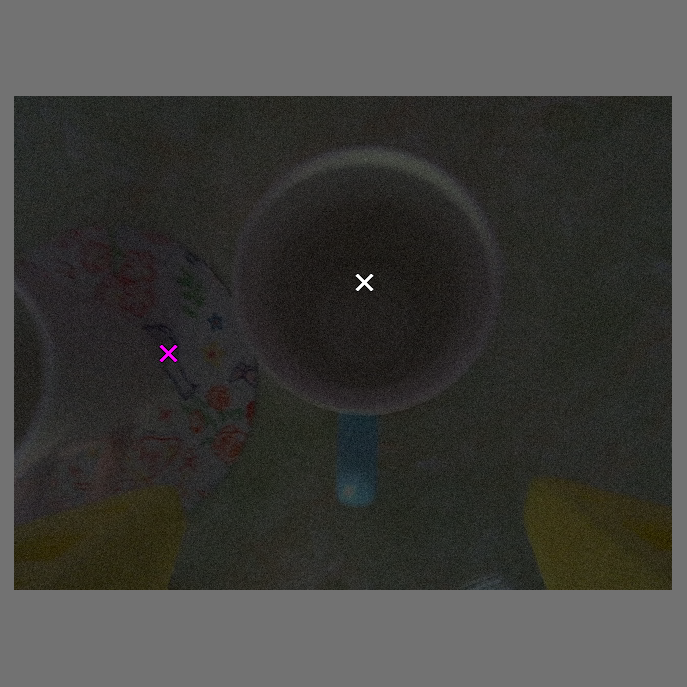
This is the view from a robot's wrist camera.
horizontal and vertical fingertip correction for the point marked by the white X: 0.3 inches right; 0.3 inches up.
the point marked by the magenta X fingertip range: 7.1 inches.
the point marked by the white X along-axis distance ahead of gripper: 6.2 inches.
